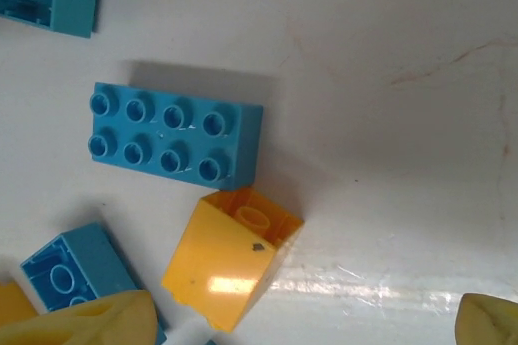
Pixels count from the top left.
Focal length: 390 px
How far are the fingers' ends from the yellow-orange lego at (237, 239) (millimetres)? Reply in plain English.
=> The gap between the jaw tips and the yellow-orange lego at (237, 239) is about 43 mm.
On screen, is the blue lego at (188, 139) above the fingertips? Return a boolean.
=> True.
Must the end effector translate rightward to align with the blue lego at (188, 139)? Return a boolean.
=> False
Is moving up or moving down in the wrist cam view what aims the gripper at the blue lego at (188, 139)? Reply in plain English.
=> To line up on the blue lego at (188, 139), the camera view shows the gripper should go up.
